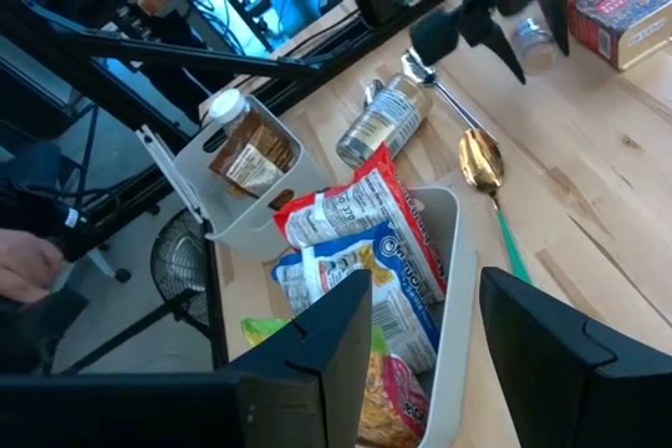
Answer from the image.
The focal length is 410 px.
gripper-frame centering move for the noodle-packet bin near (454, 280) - Right by 1.2 inches, down by 3.3 inches
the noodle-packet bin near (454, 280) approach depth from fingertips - 6.3 inches
